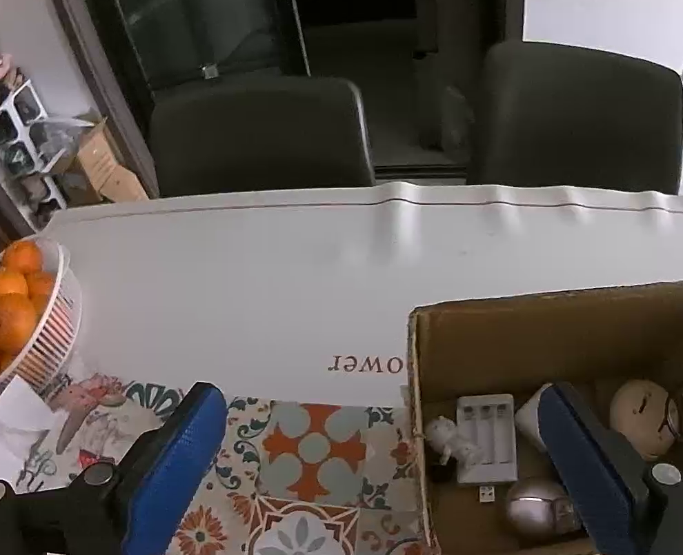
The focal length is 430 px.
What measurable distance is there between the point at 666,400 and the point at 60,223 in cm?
90.3

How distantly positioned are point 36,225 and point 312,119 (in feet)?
6.173

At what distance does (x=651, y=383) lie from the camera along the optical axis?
0.277 meters

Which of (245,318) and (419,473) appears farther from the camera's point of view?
(245,318)

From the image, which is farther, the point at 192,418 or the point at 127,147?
the point at 127,147

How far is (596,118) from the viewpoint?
1.862 feet

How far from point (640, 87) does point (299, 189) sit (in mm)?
585

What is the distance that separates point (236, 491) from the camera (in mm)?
338

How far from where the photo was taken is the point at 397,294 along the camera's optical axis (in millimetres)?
441

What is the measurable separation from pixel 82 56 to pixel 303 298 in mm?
1516

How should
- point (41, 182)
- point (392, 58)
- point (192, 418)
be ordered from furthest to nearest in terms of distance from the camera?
point (392, 58)
point (41, 182)
point (192, 418)

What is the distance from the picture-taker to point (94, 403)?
0.354 metres

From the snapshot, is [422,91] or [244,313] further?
[422,91]

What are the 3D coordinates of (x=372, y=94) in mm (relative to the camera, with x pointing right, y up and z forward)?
(150, 976, 2117)

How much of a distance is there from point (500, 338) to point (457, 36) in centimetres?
138.7

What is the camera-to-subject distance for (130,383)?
0.426 m

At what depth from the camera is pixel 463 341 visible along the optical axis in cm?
26.7

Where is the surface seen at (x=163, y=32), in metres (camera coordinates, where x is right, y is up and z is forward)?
(-0.687, 0.905, 1.296)

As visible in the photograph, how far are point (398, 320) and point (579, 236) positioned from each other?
0.243 m

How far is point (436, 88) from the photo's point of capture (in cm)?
148.3

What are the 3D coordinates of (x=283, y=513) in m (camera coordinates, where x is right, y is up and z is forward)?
(-0.053, -0.199, 0.319)

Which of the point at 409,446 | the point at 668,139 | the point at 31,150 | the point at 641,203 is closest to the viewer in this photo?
the point at 409,446

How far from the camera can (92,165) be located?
1.489 meters
